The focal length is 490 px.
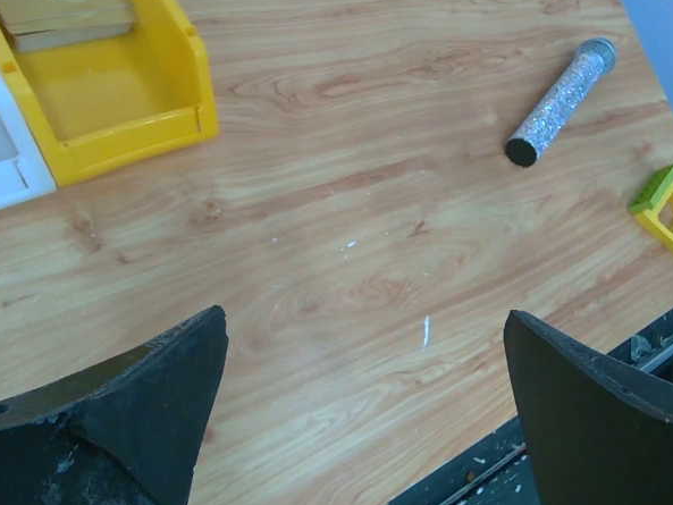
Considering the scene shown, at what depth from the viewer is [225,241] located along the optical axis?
15.85 inches

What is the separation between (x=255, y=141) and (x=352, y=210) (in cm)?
10.4

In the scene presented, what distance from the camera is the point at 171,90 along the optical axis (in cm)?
40.5

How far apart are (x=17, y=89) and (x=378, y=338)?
31.0cm

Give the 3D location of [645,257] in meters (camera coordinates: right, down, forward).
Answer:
(0.389, 0.006, 0.588)

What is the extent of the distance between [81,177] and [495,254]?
0.376 metres

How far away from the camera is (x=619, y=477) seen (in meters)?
0.079

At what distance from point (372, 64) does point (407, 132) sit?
0.079m

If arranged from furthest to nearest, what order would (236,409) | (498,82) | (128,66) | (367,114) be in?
(498,82) > (367,114) > (128,66) > (236,409)

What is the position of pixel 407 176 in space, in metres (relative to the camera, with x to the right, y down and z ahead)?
(0.072, -0.075, 0.485)

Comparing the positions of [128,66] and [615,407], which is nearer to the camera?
[615,407]

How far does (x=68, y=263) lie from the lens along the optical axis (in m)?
0.358

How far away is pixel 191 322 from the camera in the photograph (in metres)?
0.129

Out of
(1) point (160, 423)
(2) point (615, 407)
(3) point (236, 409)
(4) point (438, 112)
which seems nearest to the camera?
(2) point (615, 407)

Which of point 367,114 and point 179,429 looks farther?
point 367,114

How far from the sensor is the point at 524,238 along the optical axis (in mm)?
521

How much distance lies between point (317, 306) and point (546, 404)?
31.2 centimetres

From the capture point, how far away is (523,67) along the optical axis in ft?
1.941

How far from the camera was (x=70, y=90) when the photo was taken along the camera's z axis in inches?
15.26

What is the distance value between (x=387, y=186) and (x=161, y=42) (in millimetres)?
224

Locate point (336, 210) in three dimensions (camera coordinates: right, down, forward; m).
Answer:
(0.001, -0.038, 0.446)

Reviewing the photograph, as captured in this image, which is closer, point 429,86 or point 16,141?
point 16,141

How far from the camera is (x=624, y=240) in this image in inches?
22.90
